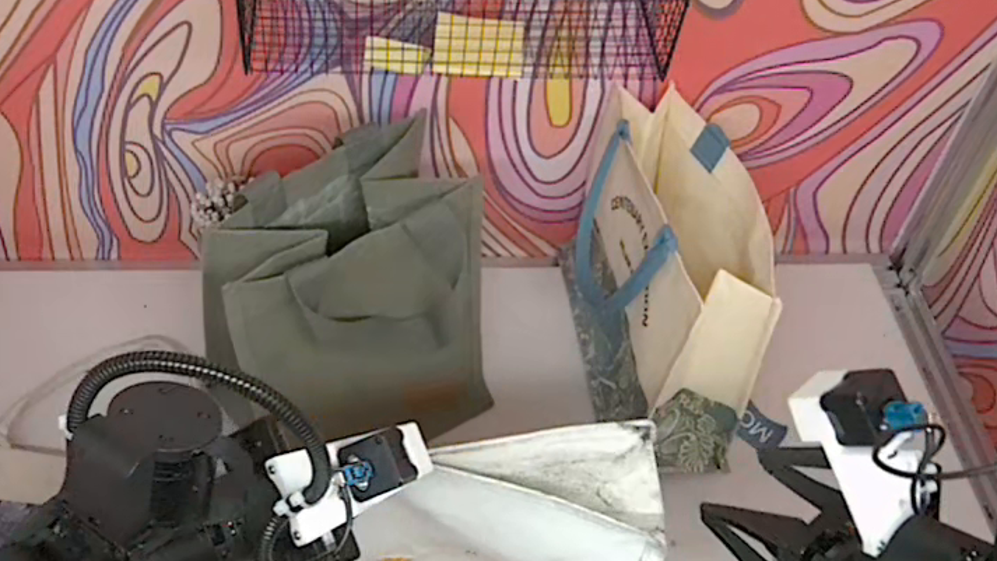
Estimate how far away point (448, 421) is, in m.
1.07
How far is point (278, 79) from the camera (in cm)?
108.8
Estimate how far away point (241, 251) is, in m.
0.86
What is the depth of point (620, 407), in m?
1.07
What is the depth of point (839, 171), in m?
1.18
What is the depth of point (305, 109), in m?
1.11
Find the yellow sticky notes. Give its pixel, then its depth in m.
(478, 44), 0.936 m
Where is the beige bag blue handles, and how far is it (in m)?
(673, 294), 0.921 m
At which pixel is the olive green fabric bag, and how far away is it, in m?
(343, 276), 0.843 m
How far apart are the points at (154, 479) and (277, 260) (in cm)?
38.4
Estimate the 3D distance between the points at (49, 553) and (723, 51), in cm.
83.3
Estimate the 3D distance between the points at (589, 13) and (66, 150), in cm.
58.4
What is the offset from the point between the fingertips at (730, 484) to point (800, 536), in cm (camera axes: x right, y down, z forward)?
0.7, 1.7, -8.7
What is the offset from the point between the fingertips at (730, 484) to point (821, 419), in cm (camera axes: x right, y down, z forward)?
0.9, -4.6, -10.8
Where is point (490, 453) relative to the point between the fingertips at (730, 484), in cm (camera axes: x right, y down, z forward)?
-14.5, -1.6, 2.8
